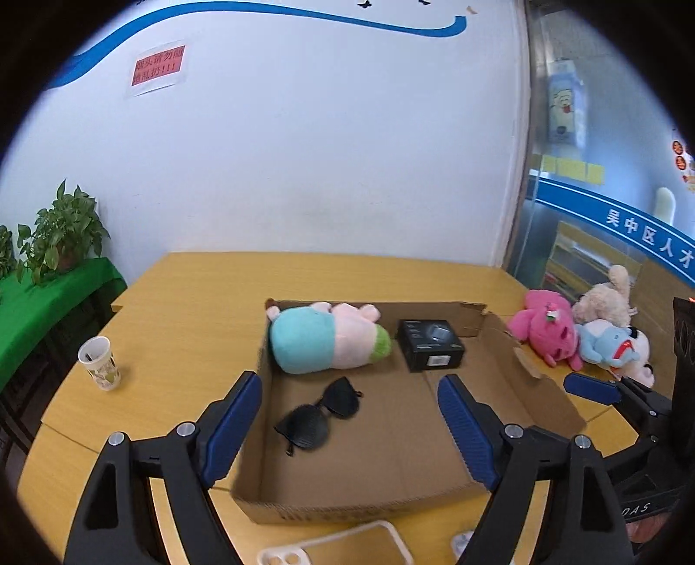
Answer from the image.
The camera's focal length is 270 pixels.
Q1. Determine whether pixel (x=305, y=410) is positioned at a distance of less than 5.7 inches from the camera. Answer yes or no.
A1. no

Q2. what is distance of pixel (x=264, y=107) to the camera
(Unit: inches)
A2. approx. 26 inches

Q3. How far away from the viewer does pixel (x=252, y=221) sit? (Unit: inches)
A3. approx. 33 inches

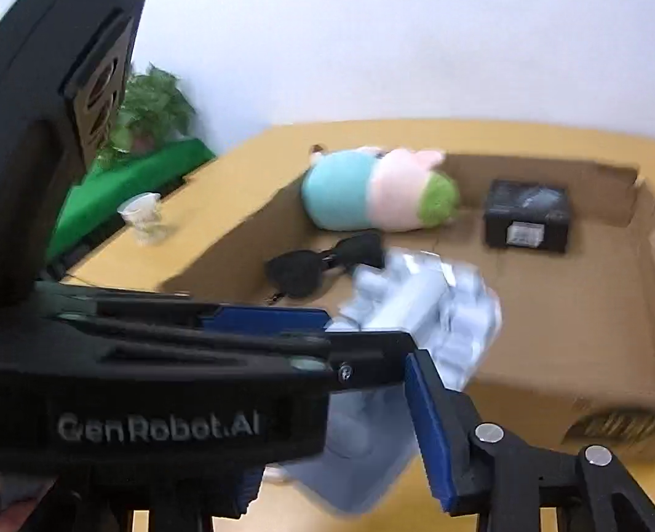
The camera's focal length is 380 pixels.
Q4. Determine whether pixel (x=317, y=393) is positioned at a distance of less than 1 inch from the camera. Answer yes or no.
A4. no

Q5. what is distance of pixel (x=159, y=103) to the camera
(Unit: inches)
A5. approx. 43 inches

Q6. How far away from the viewer does pixel (x=535, y=3) sit? (Unit: inches)
A6. approx. 24 inches

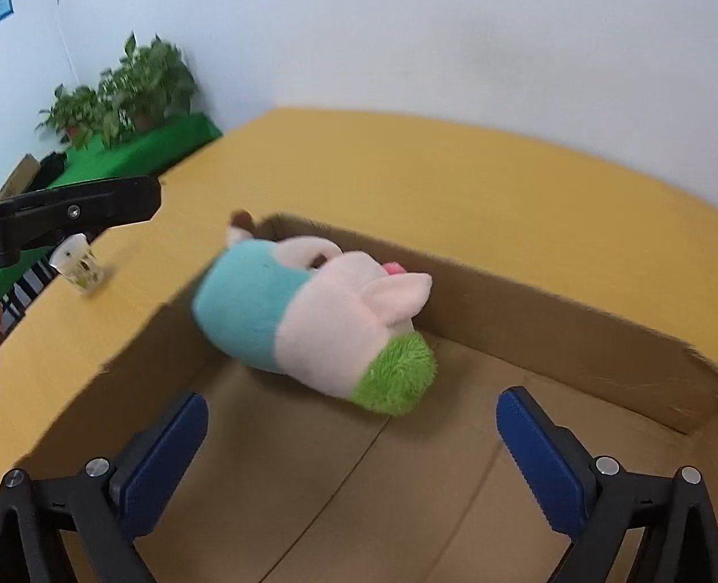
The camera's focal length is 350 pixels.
Q7. Determine whether pixel (x=302, y=43) is positioned at a distance of less than 60 inches from the camera. Answer yes or no.
A7. yes

Q8. what is distance of pixel (x=193, y=413) to the camera
(Unit: inches)
A8. approx. 4 inches

Q9. How far away from the viewer does pixel (x=220, y=272) sit? (Unit: inches)
A9. approx. 10 inches

